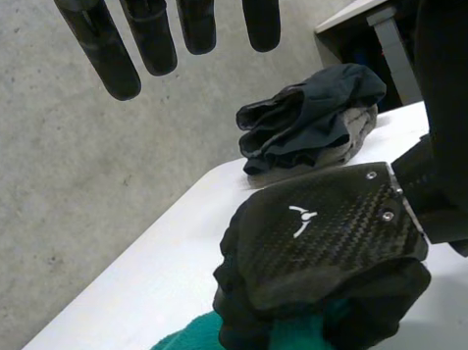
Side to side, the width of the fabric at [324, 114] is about 13 cm.
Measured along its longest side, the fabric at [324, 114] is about 23 cm.
